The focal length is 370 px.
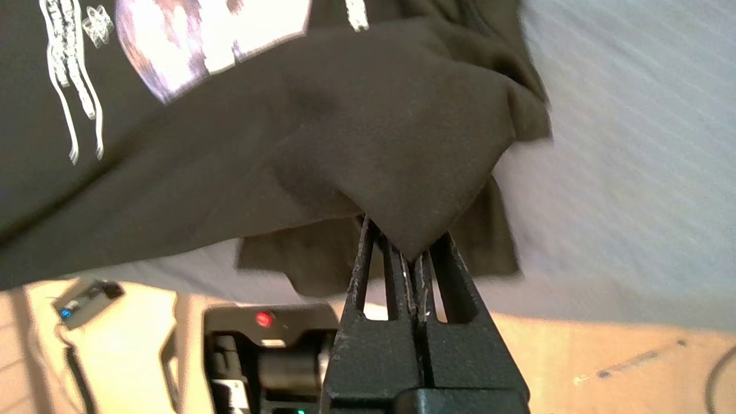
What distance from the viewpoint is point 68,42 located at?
235mm

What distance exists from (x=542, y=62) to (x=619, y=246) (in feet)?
0.336

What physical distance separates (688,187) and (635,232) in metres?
0.031

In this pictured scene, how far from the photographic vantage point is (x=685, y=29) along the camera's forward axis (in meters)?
0.164

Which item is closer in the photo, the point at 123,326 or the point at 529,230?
the point at 529,230

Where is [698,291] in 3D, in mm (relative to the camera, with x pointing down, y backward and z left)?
(42, -179, -162)

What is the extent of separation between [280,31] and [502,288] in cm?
18.8

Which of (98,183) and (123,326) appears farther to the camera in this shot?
(123,326)

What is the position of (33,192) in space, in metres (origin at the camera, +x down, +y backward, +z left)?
(-0.009, -0.246, 0.227)

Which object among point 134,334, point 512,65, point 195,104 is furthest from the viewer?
point 134,334

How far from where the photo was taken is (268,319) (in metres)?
0.647

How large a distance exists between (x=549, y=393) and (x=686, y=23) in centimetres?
80.6

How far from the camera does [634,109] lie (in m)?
0.177

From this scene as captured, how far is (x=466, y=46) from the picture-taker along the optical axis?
168 mm

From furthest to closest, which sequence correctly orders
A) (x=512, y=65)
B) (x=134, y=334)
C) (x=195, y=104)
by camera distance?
(x=134, y=334)
(x=195, y=104)
(x=512, y=65)

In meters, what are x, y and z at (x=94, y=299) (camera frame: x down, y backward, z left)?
(0.293, -1.141, 0.862)

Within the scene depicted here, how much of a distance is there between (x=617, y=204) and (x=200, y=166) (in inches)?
8.99

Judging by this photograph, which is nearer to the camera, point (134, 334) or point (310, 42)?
point (310, 42)

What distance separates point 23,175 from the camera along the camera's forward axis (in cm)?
24.9

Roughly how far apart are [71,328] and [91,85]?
1401 millimetres

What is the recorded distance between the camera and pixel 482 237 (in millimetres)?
191

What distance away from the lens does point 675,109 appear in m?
0.171

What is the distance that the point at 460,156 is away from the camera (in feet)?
0.419
